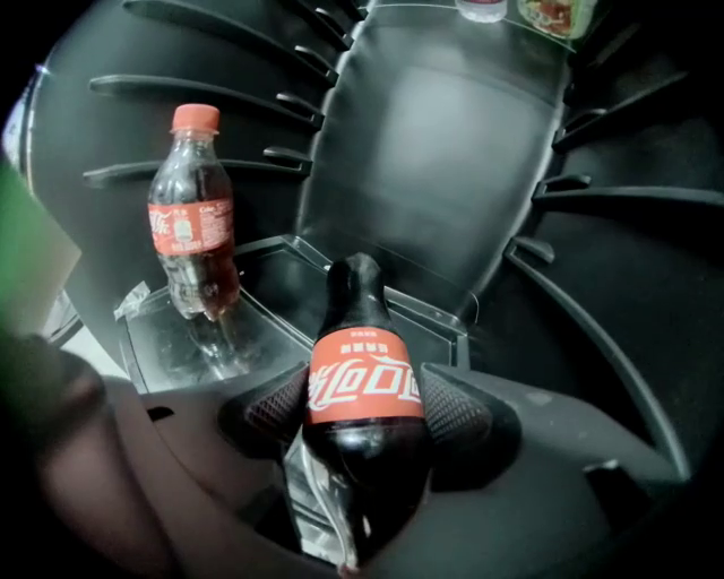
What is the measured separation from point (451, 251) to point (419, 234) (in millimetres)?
47

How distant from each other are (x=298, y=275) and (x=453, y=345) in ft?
0.723

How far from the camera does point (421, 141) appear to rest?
16.0 centimetres

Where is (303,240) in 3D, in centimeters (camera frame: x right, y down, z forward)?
(-10.6, -7.8, 27.4)

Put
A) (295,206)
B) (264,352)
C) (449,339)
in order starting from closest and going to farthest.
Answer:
1. (264,352)
2. (449,339)
3. (295,206)

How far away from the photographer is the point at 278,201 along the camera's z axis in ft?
0.705

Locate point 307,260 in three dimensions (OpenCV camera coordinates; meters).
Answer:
(-0.089, -0.038, 0.246)

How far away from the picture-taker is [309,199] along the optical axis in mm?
244

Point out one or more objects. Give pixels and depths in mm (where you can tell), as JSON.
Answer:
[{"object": "glass shelf", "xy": [170, 346]}, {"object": "soda bottle", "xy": [365, 385], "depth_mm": 67}]

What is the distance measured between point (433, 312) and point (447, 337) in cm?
3.9

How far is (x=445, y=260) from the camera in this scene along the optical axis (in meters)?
0.206

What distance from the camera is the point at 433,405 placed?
0.073 meters

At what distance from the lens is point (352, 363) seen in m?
0.074

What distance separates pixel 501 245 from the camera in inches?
6.75

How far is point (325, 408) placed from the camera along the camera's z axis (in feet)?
0.213

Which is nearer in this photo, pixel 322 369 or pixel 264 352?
pixel 322 369

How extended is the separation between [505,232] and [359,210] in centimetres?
19.0

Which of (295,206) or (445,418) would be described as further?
(295,206)
